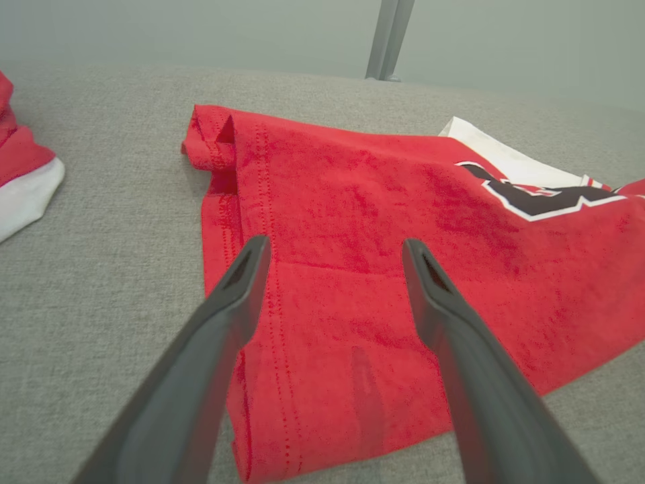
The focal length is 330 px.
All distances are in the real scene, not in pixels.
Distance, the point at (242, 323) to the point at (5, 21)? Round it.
About 0.74 meters.
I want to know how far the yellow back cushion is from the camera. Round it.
I can't tell, because I don't see any yellow back cushion.
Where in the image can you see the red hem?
(265, 394)
